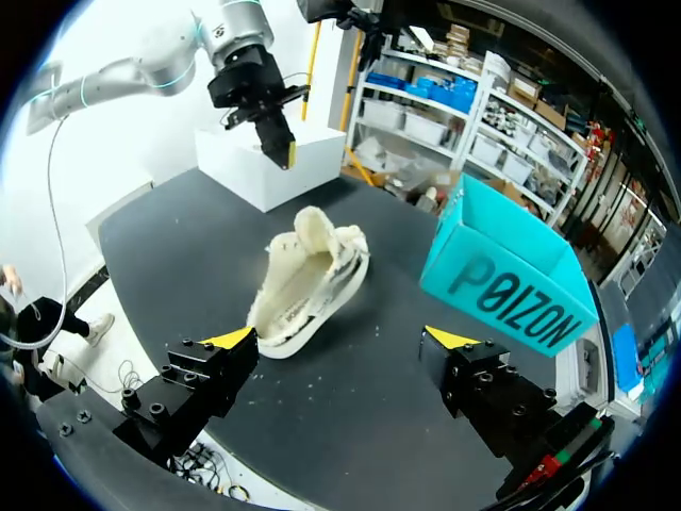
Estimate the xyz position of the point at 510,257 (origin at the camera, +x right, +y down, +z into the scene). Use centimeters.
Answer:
(25.5, 0.7, 27.0)

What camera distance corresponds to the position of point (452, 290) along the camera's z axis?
14.19 inches

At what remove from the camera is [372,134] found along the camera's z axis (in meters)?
2.348

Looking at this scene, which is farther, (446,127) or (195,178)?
(446,127)

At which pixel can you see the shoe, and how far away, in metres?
(310,279), 0.328 metres

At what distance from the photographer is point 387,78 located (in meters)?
1.731

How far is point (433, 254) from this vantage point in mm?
391

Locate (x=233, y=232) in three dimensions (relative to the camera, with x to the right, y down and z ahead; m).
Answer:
(-0.220, -0.041, 0.424)

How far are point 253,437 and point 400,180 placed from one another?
189.1 cm

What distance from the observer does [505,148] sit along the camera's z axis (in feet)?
4.803

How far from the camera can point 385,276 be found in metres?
0.409

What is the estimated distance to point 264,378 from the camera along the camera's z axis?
0.805 feet

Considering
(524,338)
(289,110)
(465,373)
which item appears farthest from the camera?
(289,110)

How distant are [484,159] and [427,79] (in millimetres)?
954

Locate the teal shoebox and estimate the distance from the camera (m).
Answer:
(505, 281), 0.293 m

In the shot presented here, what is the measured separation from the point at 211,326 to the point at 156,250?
23.1 cm

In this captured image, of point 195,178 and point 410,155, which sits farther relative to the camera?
point 410,155

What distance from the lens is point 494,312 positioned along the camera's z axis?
0.332 m

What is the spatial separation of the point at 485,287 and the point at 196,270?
50.3 centimetres
